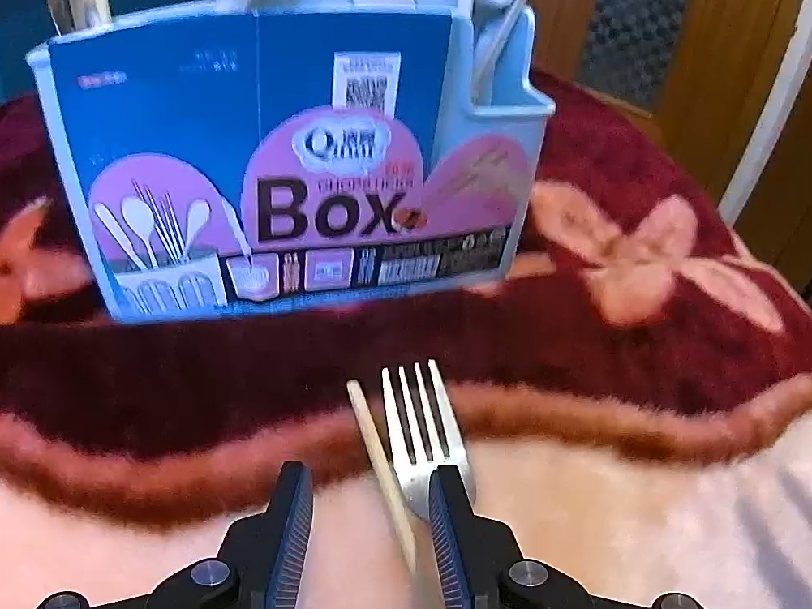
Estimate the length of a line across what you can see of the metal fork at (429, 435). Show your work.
Real size ≈ 2.4 cm
Endpoints: (390, 448), (458, 427)
Size in the image = √((458 − 390)² + (448 − 427)²) = 71 px
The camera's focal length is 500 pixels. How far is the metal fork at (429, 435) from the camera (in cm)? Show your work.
Distance from the camera = focal length × real size ÷ size in the image = 500 × 2.4 ÷ 71 = 16.9 cm
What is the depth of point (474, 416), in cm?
16.9
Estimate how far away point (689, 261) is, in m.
0.250
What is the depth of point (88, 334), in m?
0.174
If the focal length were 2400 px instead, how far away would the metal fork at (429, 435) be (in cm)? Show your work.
Distance from the camera = focal length × real size ÷ size in the image = 2400 × 2.4 ÷ 71 = 81.1 cm
